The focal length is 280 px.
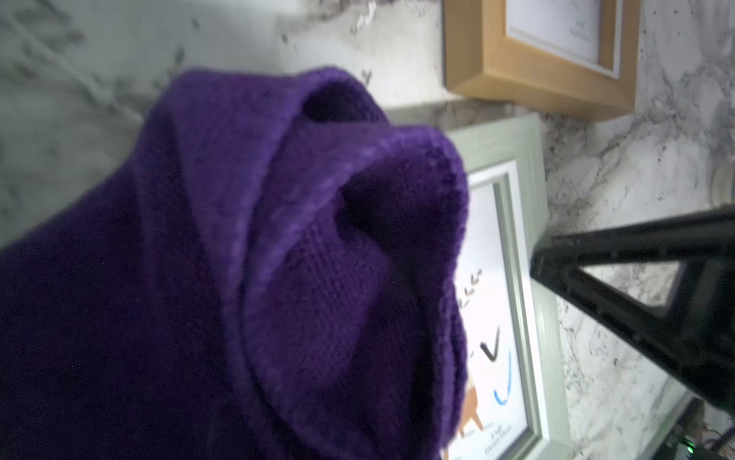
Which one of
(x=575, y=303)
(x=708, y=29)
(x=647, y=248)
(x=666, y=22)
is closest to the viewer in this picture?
(x=647, y=248)

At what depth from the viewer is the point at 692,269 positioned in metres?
0.10

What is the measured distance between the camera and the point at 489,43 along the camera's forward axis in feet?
0.34

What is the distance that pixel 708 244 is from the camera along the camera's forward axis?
95 mm

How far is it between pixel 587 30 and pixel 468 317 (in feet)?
0.52

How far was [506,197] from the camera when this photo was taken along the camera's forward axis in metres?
0.13

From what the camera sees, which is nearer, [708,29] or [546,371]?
[546,371]

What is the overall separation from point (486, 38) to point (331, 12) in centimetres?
5.8

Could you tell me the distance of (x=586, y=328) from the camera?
0.644 feet

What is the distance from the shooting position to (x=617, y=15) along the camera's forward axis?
15.0 cm

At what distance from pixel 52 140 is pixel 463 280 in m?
0.14

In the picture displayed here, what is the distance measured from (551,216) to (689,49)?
22.3 centimetres

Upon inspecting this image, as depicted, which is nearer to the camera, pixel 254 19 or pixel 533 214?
pixel 254 19

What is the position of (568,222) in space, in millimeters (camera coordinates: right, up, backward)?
(129, 4, -170)

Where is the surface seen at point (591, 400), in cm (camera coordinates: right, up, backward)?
(18.2, -12.9, -21.1)

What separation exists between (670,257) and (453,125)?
0.328 feet

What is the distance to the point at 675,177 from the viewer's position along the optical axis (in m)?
0.24

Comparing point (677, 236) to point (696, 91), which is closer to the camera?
point (677, 236)

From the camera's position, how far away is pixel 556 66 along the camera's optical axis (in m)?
0.13

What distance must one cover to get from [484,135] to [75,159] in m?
0.13

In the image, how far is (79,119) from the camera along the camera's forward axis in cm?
7.1

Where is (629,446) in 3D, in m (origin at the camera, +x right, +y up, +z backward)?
(0.263, -0.204, -0.259)

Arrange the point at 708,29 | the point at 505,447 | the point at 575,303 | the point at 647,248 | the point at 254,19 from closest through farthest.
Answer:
1. the point at 254,19
2. the point at 647,248
3. the point at 575,303
4. the point at 505,447
5. the point at 708,29
